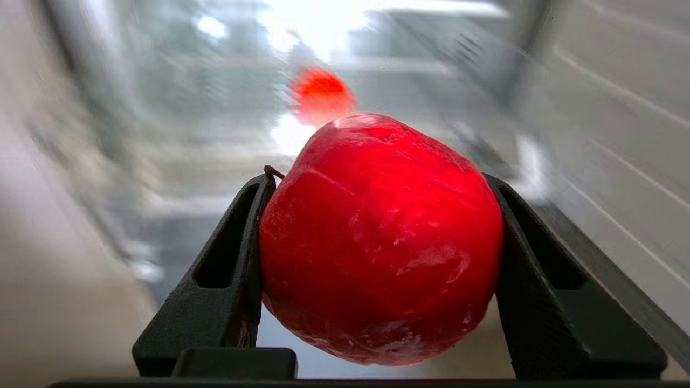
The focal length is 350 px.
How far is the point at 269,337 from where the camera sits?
2.381ft

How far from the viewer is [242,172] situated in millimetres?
501

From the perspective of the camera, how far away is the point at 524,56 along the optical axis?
0.473 meters
